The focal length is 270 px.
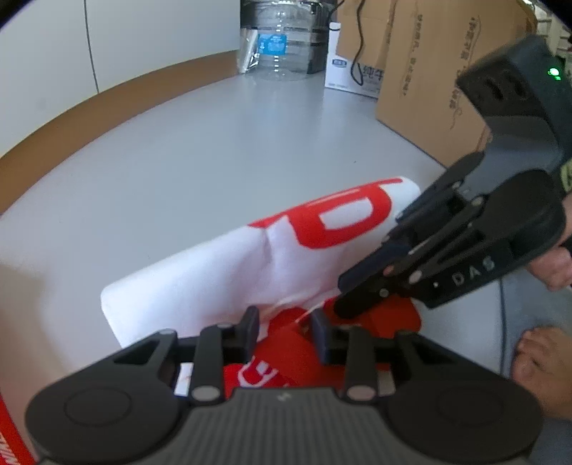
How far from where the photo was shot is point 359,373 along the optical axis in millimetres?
67

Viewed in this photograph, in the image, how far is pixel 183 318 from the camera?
0.418 feet

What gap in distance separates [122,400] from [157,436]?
17 millimetres

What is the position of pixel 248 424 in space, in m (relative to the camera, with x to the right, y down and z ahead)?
(-0.008, 0.039, 0.048)

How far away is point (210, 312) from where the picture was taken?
5.30 inches

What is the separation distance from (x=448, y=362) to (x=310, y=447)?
2.10 inches

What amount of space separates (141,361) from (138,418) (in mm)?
37

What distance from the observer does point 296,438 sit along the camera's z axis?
0.145ft

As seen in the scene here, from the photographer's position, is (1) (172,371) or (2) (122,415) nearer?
(2) (122,415)

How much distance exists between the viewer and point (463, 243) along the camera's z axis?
0.100 metres

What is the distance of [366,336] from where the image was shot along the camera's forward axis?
0.291ft

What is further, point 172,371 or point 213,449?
point 172,371

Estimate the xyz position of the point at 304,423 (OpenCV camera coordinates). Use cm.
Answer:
(0.4, 3.9, 4.9)

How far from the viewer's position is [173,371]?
0.079m

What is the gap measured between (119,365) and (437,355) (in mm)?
103

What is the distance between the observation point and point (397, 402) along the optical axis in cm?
5.3
